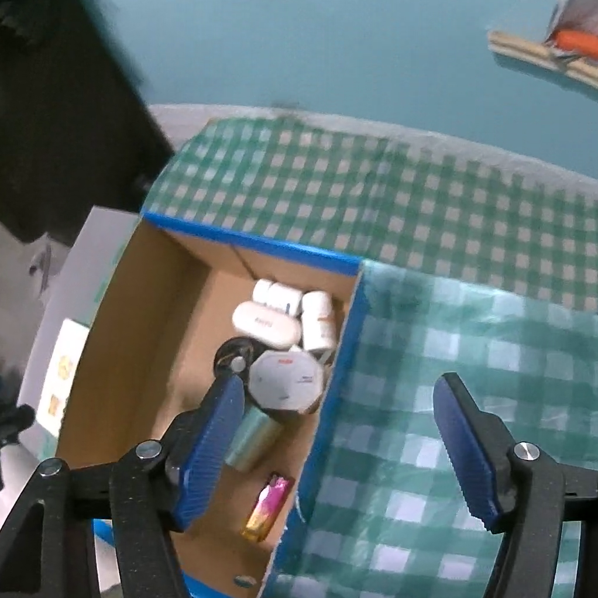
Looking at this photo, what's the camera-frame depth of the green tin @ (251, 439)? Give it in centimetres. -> 29.3 cm or so.
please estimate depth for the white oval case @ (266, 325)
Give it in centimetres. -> I'd say 34.6 cm.
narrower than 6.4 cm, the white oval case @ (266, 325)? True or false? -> True.
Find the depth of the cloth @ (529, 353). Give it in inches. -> Looks like 13.2 in.
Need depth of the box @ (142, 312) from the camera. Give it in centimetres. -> About 34.2 cm from the camera.
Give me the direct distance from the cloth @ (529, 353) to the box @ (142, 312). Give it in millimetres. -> Close to 410 mm.
